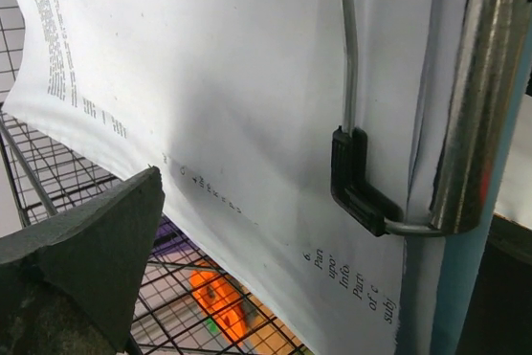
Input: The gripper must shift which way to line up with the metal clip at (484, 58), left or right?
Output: right
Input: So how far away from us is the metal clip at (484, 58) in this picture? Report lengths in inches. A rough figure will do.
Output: 2 inches
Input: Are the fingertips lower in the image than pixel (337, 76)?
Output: yes
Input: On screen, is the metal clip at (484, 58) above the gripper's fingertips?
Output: yes
